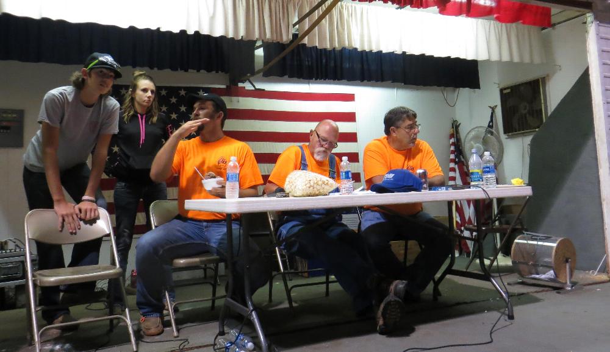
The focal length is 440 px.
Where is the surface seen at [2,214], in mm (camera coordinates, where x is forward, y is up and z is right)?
(4414, -384, -2999)

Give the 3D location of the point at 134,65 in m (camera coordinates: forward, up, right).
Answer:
(4.63, 1.15, -1.78)

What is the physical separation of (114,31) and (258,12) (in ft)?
5.49

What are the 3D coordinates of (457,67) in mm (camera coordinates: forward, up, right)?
(6473, 1576, 2215)

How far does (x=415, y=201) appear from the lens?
89.9 inches

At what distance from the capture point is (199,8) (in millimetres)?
3658

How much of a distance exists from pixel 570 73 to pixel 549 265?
301 centimetres

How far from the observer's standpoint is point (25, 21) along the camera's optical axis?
4164 millimetres

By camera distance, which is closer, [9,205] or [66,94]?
[66,94]

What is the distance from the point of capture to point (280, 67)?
5.31m

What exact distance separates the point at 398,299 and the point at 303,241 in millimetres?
622

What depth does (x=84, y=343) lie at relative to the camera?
2471 mm

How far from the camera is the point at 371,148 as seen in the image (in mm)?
3129

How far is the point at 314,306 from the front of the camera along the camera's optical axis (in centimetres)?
323

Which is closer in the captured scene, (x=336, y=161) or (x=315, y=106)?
(x=336, y=161)

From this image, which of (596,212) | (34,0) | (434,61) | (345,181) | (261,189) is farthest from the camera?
(434,61)

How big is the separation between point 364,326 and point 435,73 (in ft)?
15.2

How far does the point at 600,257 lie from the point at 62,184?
4336 mm

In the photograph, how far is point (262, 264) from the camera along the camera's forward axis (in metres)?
2.54

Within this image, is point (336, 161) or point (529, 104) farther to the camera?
point (529, 104)

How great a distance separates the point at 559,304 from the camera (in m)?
2.95

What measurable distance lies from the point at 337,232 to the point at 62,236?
159 centimetres

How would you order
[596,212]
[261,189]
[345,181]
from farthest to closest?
[261,189], [596,212], [345,181]
